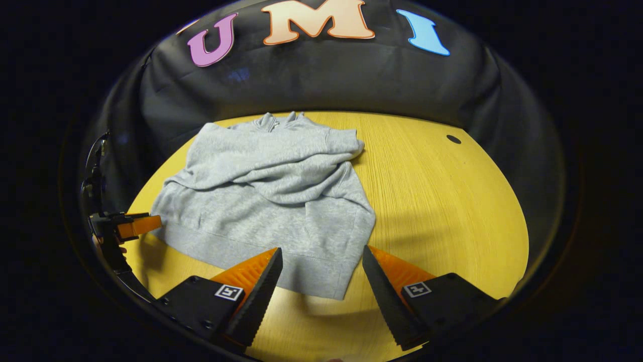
The distance from the camera to the yellow wooden counter at pixel column 442, row 201 is 21.8 cm.
The distance between the lens and the spot at column 285, row 193 is 24.3 cm.
The vector from the spot at column 261, row 106 to the yellow wooden counter at pixel column 442, row 201 has a length of 65.2 cm.
The straight-line distance between the spot at column 215, row 219 and the spot at column 350, row 195 is 21.6 cm.
Looking through the camera, the spot at column 350, row 195 is about 23.8 cm away.
In the comparison between the spot at column 410, row 212 and the spot at column 261, row 106, the closer to the camera is the spot at column 410, row 212.
